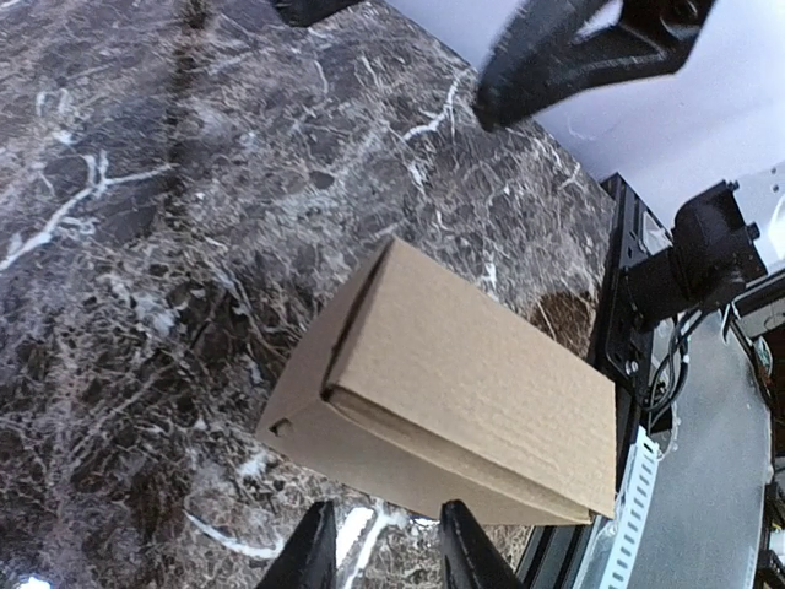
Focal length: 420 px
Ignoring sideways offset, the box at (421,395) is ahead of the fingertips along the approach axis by 20 mm.
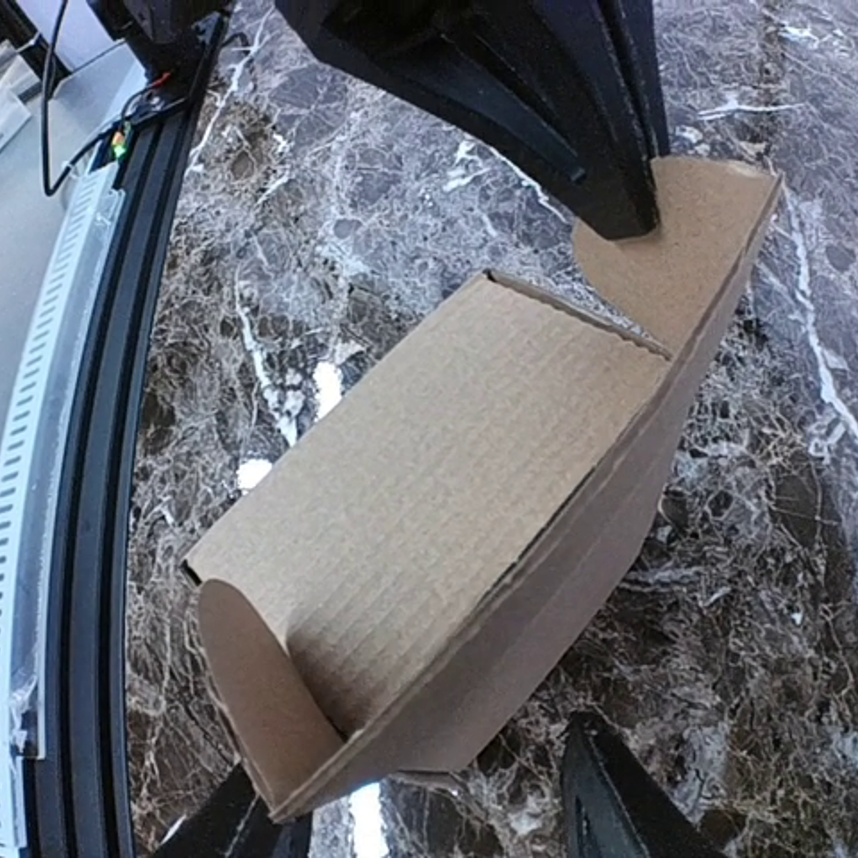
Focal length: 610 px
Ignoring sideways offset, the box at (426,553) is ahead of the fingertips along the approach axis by 32 mm.
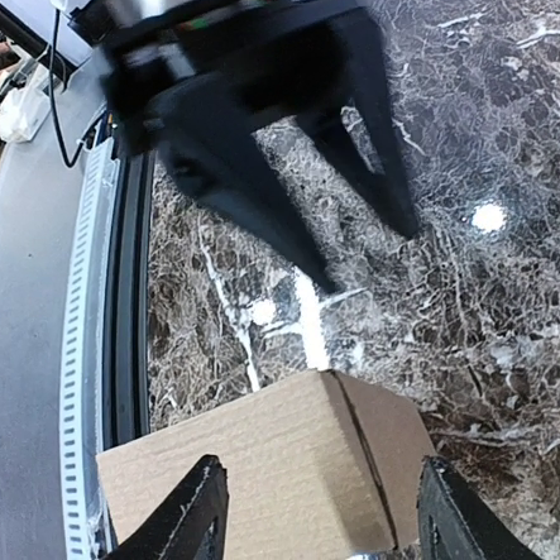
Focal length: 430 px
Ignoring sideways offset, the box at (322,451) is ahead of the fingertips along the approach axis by 17 mm.
